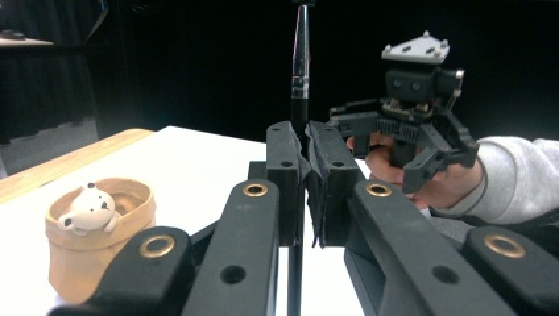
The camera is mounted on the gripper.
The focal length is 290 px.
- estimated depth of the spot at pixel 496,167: 31 cm
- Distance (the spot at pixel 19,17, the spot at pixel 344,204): 261 cm
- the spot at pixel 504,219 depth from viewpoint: 32 cm
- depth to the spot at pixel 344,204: 8 cm
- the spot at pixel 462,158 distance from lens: 23 cm
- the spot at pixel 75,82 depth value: 228 cm
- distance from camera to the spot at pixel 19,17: 184 cm
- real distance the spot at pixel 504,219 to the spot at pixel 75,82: 281 cm
